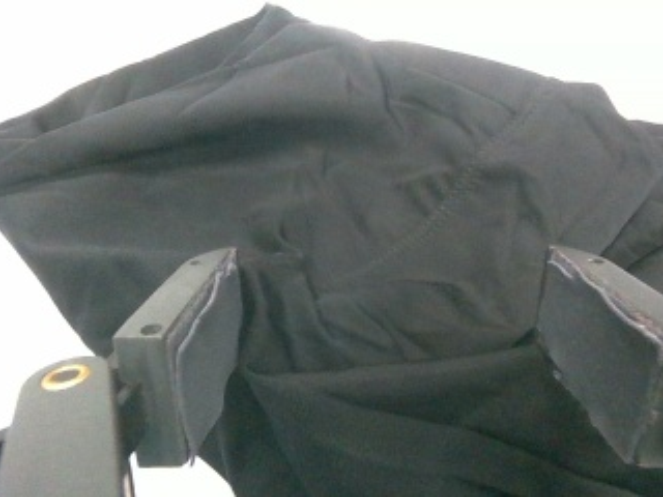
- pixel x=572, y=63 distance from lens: 244 mm
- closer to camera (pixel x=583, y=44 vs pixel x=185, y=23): pixel x=185, y=23
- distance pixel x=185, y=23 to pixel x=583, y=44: 218 mm
